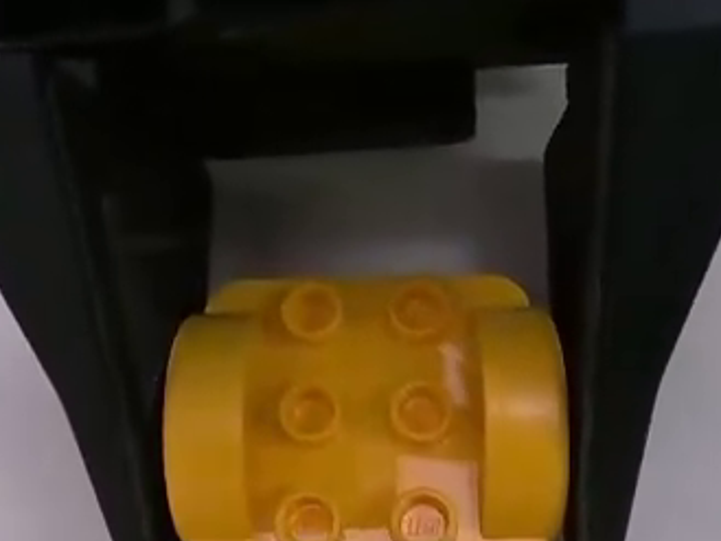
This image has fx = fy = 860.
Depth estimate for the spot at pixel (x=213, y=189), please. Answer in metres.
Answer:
0.170 metres.
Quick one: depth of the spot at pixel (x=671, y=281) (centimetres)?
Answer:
Roughly 10.5 centimetres from the viewpoint.
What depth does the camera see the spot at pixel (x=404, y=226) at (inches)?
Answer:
Around 6.5 inches.
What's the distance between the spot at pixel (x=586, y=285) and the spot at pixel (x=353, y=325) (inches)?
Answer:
About 1.3 inches, straight-line.
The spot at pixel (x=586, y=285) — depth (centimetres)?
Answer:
10.9 centimetres, roughly.
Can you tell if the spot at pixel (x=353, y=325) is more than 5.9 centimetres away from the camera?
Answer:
yes
